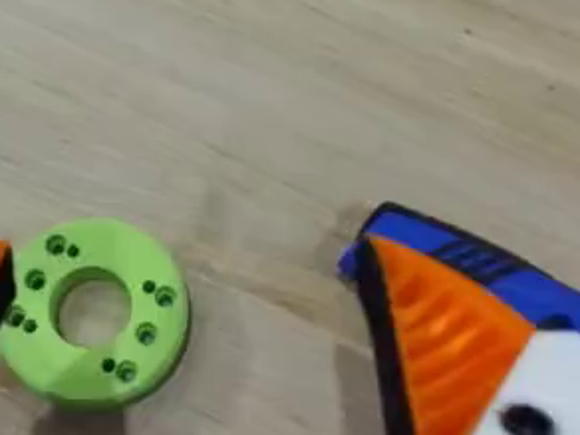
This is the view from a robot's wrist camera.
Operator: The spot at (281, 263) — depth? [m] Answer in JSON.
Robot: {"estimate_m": 0.364}
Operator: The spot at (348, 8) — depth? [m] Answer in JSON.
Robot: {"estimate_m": 0.431}
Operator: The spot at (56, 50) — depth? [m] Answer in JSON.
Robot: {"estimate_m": 0.395}
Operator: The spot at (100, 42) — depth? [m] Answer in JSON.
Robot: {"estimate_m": 0.401}
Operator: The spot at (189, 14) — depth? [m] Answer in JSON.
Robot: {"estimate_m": 0.416}
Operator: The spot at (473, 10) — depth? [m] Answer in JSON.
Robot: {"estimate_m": 0.441}
